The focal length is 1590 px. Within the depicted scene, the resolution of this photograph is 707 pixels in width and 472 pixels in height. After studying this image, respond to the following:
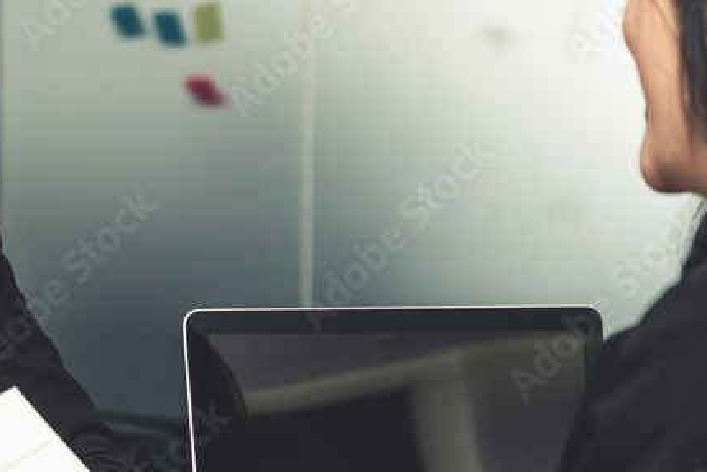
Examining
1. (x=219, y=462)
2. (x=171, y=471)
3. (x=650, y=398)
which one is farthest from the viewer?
(x=171, y=471)

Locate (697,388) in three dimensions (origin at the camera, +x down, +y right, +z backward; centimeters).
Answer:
(8, 18, -84)

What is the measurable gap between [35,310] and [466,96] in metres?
1.32

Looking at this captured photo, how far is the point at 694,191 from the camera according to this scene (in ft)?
3.26

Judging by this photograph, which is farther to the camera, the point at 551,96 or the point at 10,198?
the point at 10,198

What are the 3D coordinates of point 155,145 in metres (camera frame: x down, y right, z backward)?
(-0.23, -0.50, -4.01)

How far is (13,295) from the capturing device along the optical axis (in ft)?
6.52

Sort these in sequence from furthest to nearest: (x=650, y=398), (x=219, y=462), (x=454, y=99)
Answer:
1. (x=454, y=99)
2. (x=219, y=462)
3. (x=650, y=398)

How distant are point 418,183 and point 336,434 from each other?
2.15 meters

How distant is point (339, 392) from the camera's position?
1.52m

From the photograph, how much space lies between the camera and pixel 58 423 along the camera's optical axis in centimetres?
182

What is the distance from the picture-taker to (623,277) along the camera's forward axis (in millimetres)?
3357

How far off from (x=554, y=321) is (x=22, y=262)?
2.84 meters

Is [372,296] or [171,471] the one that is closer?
[171,471]

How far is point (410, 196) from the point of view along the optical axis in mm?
3638

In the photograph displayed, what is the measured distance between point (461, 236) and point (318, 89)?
0.52m

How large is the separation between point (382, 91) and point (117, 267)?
909mm

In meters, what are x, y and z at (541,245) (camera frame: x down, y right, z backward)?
(0.02, 0.40, -3.45)

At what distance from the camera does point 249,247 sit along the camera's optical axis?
3.90 metres

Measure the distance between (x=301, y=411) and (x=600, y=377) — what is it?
2.08 feet

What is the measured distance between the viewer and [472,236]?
354 cm

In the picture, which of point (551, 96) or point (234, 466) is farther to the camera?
point (551, 96)

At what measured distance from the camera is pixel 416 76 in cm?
362
